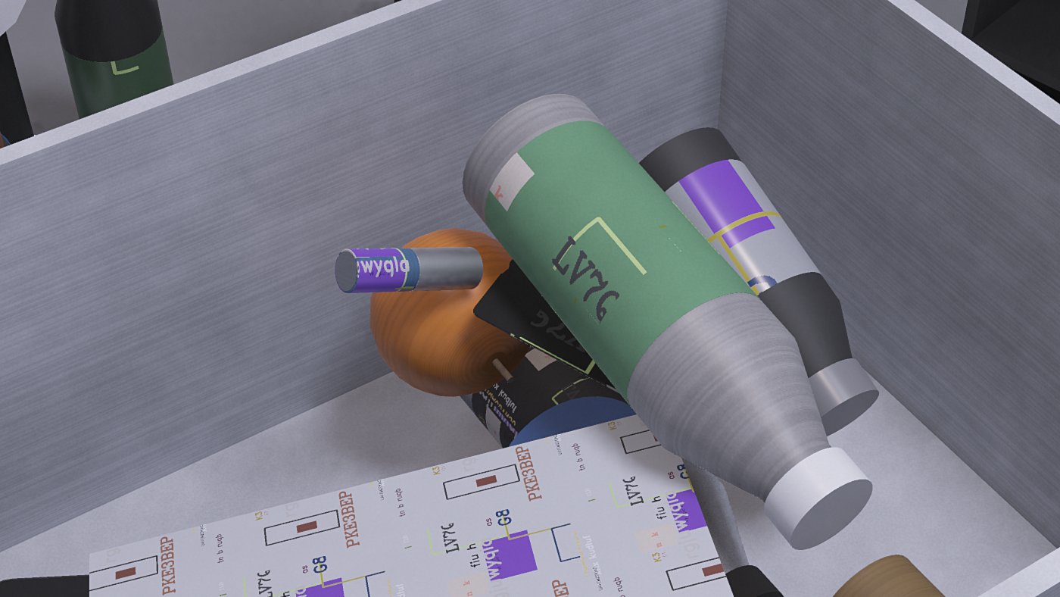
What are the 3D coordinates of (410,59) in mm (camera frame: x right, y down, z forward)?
(-41, -83, 610)

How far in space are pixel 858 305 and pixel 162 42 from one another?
317 mm

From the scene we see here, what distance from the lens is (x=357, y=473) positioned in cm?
66.8

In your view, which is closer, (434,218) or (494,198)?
(494,198)

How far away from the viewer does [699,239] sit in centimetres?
55.5

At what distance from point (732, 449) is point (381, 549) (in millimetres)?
113

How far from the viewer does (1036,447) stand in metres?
0.625

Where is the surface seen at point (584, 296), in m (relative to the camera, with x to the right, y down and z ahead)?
(0.017, -0.001, 0.550)

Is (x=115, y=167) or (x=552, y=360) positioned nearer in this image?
(x=115, y=167)

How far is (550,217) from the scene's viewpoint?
561 millimetres

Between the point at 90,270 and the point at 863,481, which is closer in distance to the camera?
the point at 863,481

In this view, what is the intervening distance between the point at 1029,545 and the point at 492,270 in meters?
0.222

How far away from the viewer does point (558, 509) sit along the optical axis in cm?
54.3

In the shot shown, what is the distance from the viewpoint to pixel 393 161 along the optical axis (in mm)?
635

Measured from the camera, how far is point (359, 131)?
617 millimetres

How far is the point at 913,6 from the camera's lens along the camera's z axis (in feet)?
1.954

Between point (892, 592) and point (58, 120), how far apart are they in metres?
0.462
